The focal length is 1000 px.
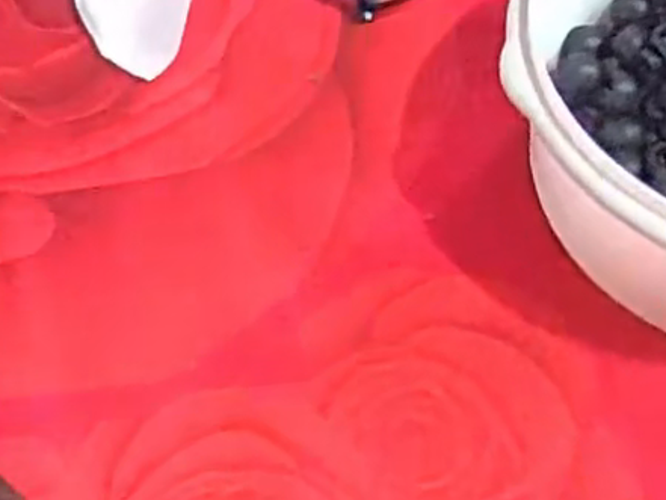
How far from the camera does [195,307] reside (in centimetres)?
32.9

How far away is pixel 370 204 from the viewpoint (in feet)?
1.139

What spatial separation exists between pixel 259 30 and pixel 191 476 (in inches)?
6.94

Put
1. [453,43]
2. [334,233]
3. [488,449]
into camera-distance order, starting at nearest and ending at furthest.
1. [488,449]
2. [334,233]
3. [453,43]

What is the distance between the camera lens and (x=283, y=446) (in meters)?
0.304

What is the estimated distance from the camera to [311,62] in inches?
14.96

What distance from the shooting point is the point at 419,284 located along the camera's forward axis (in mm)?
329

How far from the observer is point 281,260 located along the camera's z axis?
1.103 ft

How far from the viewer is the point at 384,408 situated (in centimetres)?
31.0

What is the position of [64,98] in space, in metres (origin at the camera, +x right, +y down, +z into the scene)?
(-0.100, -0.056, 0.372)

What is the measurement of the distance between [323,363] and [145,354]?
0.057 meters

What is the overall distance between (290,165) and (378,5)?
3.13 inches

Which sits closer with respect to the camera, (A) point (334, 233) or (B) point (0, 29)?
(A) point (334, 233)

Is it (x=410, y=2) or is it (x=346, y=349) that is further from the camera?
(x=410, y=2)

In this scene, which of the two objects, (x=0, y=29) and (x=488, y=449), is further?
(x=0, y=29)

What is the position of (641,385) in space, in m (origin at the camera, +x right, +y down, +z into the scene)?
(0.094, 0.041, 0.308)

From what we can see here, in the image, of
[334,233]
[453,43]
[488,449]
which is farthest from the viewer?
[453,43]

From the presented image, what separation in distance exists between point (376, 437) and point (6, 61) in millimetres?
205

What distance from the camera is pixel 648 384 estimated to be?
30.8 cm

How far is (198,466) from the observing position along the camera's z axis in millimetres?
302

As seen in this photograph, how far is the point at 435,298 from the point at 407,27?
117 millimetres

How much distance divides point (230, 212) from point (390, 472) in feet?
0.343

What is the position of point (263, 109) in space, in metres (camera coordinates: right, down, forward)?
(-0.026, -0.052, 0.368)
